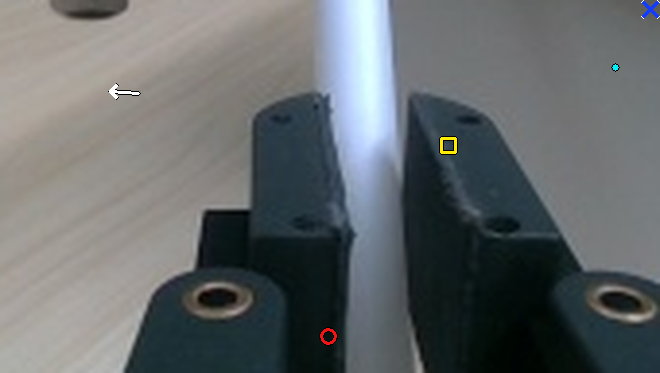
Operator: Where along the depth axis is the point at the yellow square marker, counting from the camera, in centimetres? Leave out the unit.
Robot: 8.9
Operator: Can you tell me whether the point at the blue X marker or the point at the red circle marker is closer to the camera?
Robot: point at the red circle marker
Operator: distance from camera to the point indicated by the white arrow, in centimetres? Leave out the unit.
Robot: 44.9
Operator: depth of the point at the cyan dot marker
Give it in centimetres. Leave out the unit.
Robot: 25.0
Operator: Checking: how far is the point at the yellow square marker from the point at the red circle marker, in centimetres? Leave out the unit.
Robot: 2.4
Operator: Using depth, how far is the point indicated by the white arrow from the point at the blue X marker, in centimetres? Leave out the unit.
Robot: 29.8
